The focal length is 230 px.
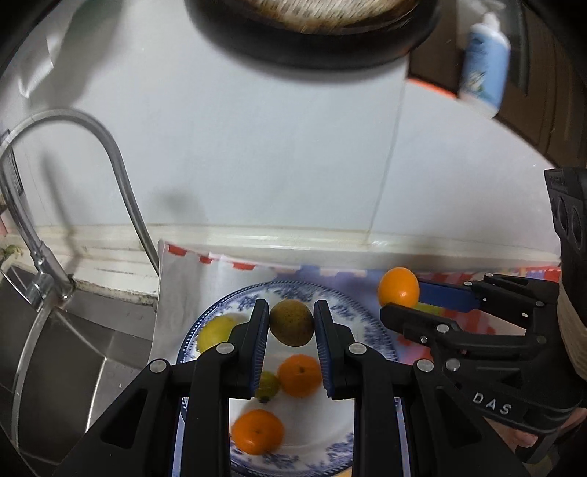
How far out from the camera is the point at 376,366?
0.07m

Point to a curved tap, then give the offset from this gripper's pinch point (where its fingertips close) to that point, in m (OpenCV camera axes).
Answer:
(119, 174), offset (-0.117, -0.086, -0.015)

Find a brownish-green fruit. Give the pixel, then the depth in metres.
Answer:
[291, 322], 0.123 metres

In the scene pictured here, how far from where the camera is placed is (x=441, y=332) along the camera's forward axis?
0.09 metres

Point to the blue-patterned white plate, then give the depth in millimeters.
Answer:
(363, 330), 224 millimeters

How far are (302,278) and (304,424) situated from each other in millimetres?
168

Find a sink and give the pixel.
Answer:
(62, 352)

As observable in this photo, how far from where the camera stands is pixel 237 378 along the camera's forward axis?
6.8cm

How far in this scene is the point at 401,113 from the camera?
6.57 inches

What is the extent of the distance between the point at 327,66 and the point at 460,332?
8.16 inches

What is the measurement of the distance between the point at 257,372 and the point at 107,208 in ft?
1.05

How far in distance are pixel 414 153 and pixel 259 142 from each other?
15.9cm

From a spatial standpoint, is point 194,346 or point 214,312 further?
point 214,312

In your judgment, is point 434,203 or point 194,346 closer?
point 194,346

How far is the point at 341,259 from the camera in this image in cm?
27.9

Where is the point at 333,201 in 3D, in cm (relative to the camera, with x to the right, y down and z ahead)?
(4.7, -5.2, 24.0)

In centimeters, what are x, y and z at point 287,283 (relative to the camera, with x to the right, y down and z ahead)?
(-0.3, 4.0, 26.6)

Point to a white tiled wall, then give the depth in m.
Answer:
(293, 154), 0.205 m

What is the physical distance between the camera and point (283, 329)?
0.12 m

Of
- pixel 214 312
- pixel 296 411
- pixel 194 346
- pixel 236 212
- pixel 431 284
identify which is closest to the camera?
pixel 431 284

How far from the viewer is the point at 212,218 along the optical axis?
0.848 ft

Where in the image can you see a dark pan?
[312, 33]

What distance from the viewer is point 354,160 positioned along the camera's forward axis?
0.21 meters
